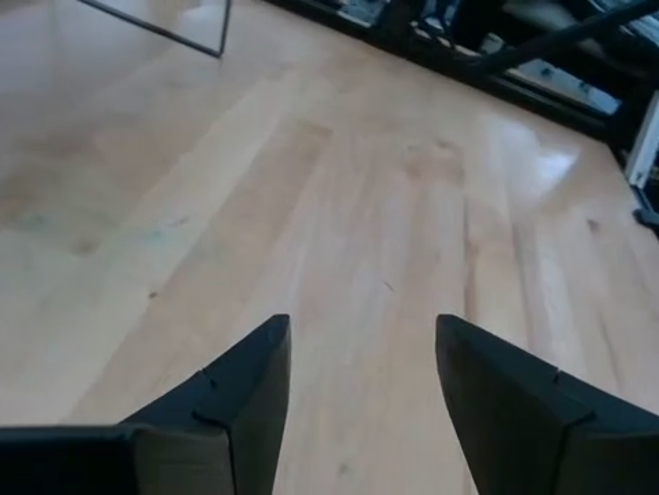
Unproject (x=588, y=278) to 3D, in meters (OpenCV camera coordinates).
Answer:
(0.223, 0.027, 0.385)

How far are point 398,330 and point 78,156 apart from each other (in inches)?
9.61

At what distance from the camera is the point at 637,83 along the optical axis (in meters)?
0.625

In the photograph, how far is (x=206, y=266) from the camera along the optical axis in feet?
0.878

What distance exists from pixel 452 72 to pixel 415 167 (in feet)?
0.972

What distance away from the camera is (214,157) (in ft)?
1.124

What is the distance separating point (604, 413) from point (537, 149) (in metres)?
0.554

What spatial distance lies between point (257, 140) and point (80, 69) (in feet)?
0.527

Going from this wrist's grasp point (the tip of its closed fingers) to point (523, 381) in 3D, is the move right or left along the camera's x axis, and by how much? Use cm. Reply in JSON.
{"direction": "right", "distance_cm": 2.3}

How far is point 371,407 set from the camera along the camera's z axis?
0.236m

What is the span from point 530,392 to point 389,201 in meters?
0.313

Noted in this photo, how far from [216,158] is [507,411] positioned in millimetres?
310

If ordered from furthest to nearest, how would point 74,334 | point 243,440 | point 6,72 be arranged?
point 6,72, point 74,334, point 243,440

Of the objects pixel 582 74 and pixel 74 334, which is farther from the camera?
pixel 582 74

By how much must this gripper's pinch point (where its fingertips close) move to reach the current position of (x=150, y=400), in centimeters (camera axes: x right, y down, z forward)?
(-9.1, 5.1, 9.4)

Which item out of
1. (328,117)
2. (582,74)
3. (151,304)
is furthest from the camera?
(582,74)

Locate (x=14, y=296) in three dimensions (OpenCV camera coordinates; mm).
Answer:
(-158, 24, 217)

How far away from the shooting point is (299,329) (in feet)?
0.844

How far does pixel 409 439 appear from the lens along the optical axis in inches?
9.06

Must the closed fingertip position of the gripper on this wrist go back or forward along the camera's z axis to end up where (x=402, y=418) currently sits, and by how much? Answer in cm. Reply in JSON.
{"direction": "forward", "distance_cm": 12.8}

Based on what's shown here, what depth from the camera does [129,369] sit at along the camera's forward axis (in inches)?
8.26

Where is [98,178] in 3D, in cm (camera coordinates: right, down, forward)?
(-15.3, -4.6, 29.0)

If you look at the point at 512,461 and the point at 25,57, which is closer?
the point at 512,461

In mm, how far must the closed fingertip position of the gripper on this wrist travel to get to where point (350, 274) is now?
191

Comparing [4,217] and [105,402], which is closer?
[105,402]

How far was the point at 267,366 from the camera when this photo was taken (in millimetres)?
78

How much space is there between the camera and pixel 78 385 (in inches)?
7.78
